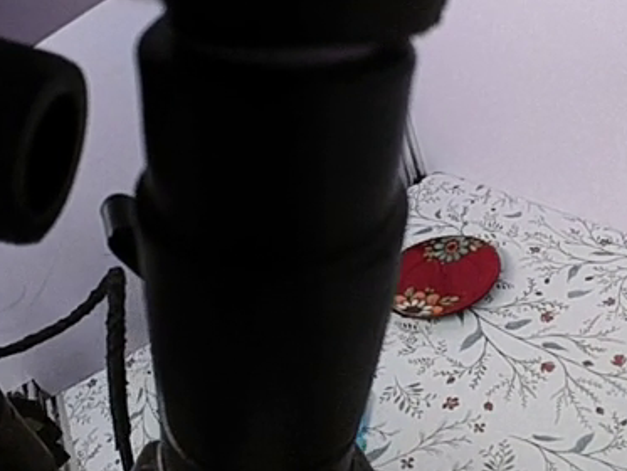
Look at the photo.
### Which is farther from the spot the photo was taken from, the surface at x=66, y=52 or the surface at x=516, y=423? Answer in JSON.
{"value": "surface at x=66, y=52"}

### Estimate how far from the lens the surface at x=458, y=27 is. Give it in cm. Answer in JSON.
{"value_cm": 75.8}

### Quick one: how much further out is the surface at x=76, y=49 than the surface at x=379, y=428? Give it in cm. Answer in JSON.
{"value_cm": 12.9}

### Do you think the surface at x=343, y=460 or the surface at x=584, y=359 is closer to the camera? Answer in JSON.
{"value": "surface at x=343, y=460"}

